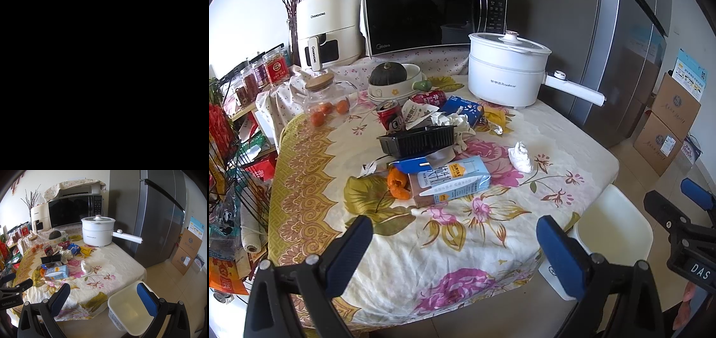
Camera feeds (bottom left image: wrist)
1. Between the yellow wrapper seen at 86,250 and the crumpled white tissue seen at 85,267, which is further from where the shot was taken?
yellow wrapper
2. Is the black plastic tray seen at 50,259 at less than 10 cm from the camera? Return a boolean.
False
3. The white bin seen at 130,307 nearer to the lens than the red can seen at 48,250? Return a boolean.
False
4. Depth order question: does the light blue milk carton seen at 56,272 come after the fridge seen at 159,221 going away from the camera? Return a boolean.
False
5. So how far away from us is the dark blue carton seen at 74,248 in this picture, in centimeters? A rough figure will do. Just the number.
45
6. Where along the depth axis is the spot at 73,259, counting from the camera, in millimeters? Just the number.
422
